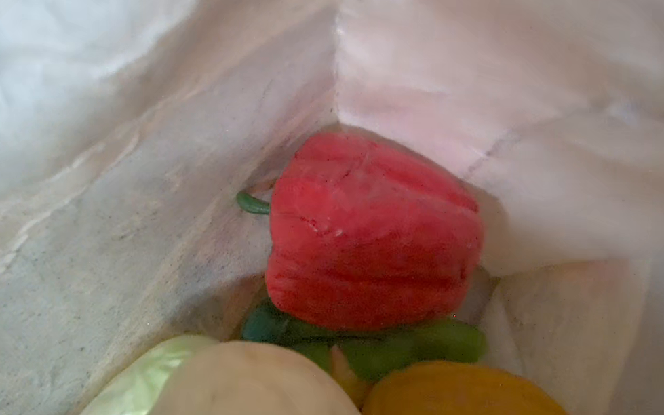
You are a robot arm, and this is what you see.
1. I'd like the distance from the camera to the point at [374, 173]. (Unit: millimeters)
142
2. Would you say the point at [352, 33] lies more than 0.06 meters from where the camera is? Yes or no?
yes
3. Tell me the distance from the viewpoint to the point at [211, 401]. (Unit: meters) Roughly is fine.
0.10
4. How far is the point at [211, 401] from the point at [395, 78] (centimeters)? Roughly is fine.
9
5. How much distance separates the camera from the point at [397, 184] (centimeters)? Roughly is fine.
14
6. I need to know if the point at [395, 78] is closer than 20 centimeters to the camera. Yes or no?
yes
